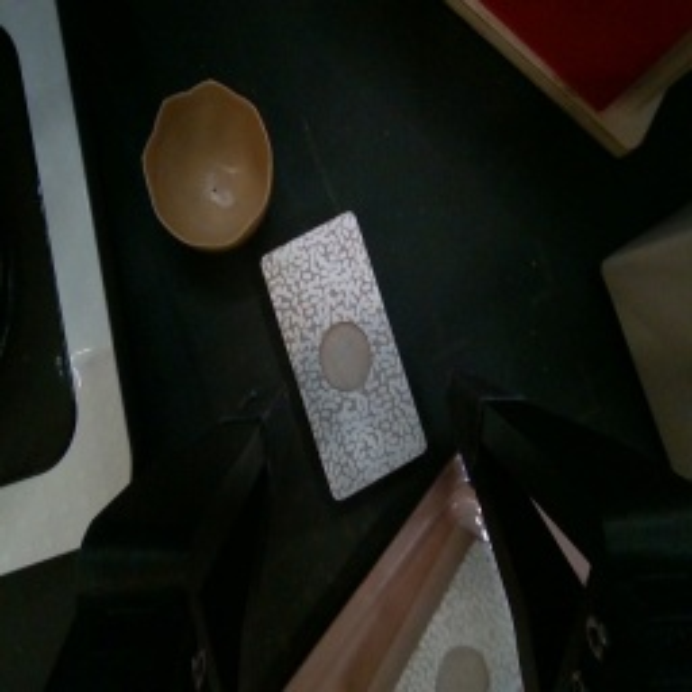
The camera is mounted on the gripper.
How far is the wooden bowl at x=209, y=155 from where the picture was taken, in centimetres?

Approx. 15.7 centimetres

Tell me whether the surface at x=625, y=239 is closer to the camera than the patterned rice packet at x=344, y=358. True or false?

False

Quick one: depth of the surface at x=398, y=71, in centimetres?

Approx. 17.6 centimetres

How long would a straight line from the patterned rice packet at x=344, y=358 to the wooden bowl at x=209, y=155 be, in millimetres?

Approx. 76 millimetres

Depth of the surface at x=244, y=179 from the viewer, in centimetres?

Approx. 15.9 centimetres

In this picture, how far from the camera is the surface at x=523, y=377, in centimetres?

Approx. 17.1 centimetres

